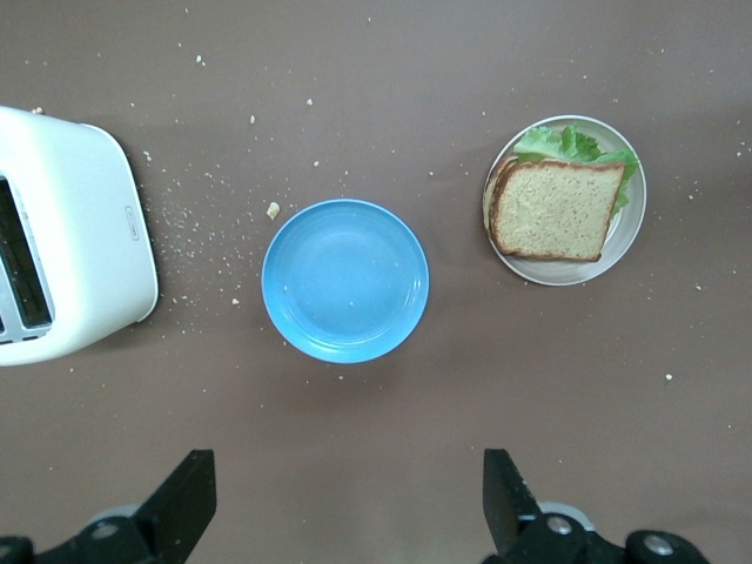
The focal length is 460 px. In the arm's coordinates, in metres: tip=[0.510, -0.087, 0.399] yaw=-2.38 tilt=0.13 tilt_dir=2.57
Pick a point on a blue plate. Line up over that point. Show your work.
Blue plate: pixel (346, 267)
Going straight down, the gripper lands at: (360, 267)
Gap right in the image ≈ -0.018 m
Gap up in the image ≈ 0.000 m
Image right, in the arm's axes = (cos(yaw), sin(yaw)) = (cos(-2.38), sin(-2.38)) = (-0.724, -0.690)
Image up, in the arm's axes = (-sin(yaw), cos(yaw)) = (0.690, -0.724)
Move = gap right × image right + gap up × image up = -0.018 × (-0.724, -0.690) + 0.000 × (0.690, -0.724) = (0.013, 0.012) m
Target = tip + move = (0.510, -0.087) + (0.013, 0.012) = (0.523, -0.075) m
Length of the move = √(0.013² + 0.012²) = 0.018 m
Lined up already (within 0.02 m)? 0.018 < 0.02, so yes
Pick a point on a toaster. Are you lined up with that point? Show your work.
Toaster: pixel (76, 259)
Going straight down, the gripper lands at: (360, 267)
Gap right in the image ≈ -0.246 m
Gap up in the image ≈ 0.041 m
Image right, in the arm's axes = (cos(yaw), sin(yaw)) = (cos(-2.38), sin(-2.38)) = (-0.724, -0.690)
Image up, in the arm's axes = (-sin(yaw), cos(yaw)) = (0.690, -0.724)
Move = gap right × image right + gap up × image up = -0.246 × (-0.724, -0.690) + 0.041 × (0.690, -0.724) = (0.206, 0.140) m
Target = tip + move = (0.510, -0.087) + (0.206, 0.140) = (0.716, 0.053) m
Length of the move = √(0.206² + 0.140²) = 0.249 m
Lined up (within 0.02 m)? 0.249 ≥ 0.02, so no
